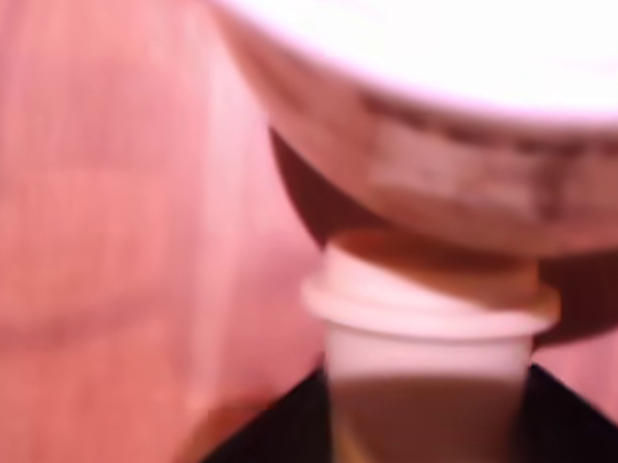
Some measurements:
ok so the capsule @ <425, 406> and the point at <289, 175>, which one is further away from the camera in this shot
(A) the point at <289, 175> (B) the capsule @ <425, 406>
(A) the point at <289, 175>
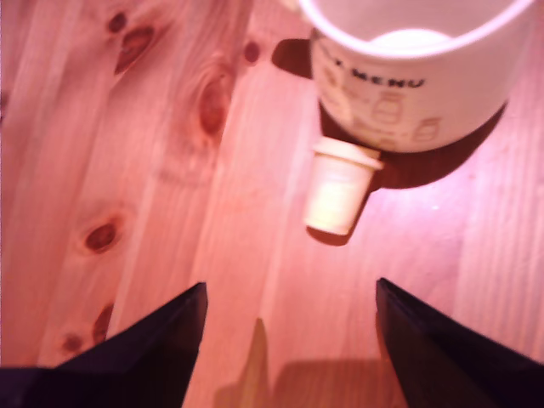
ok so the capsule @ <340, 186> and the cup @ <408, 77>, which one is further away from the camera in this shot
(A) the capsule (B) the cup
(A) the capsule
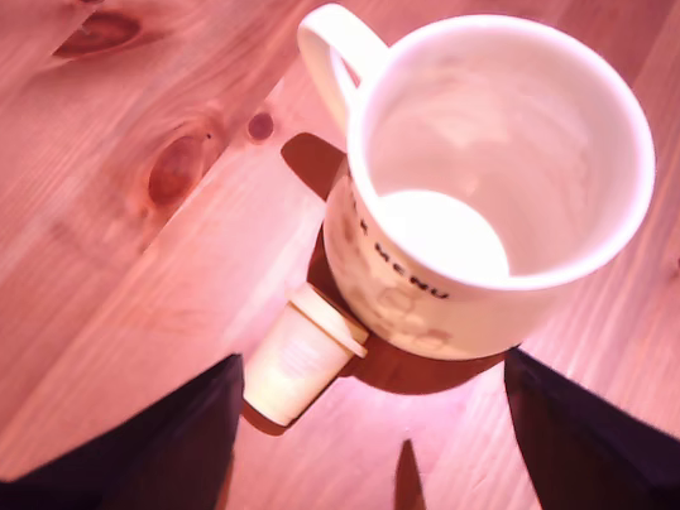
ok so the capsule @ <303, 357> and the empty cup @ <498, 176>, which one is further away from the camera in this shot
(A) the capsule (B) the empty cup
(B) the empty cup
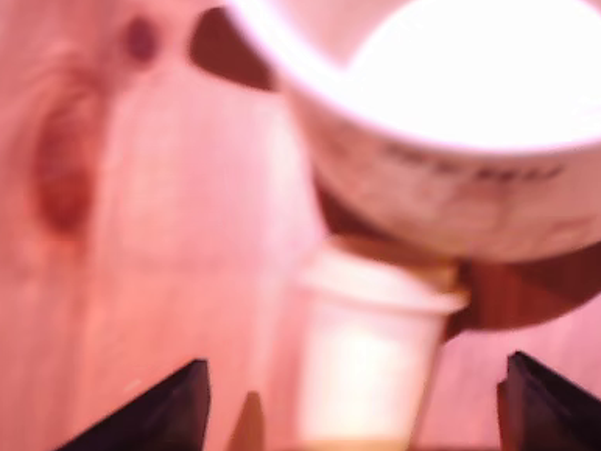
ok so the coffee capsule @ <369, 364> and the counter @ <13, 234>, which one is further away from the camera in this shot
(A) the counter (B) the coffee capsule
(A) the counter
